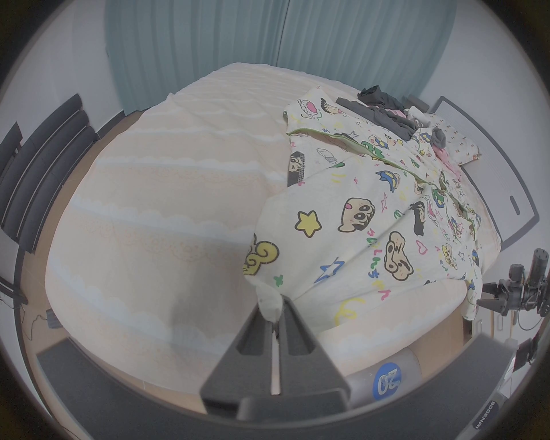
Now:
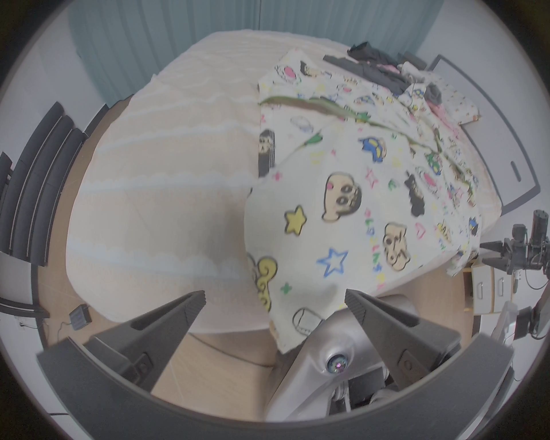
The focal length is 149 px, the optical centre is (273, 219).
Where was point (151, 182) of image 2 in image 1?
[141, 218]
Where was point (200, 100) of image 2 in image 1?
[211, 129]
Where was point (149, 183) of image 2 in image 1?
[140, 219]
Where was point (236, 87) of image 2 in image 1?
[251, 120]
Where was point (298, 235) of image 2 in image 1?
moved
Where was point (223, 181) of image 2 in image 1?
[225, 234]
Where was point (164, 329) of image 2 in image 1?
on the gripper
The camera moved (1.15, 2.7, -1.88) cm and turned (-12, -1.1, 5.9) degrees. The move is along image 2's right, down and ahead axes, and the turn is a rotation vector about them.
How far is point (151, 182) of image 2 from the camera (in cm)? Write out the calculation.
In image 1: (141, 218)
Lens distortion: too large to triangulate
Estimated depth ≈ 12.3 cm
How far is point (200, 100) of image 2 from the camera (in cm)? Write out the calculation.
In image 1: (211, 129)
Lens distortion: too large to triangulate
Estimated depth ≈ 17.7 cm
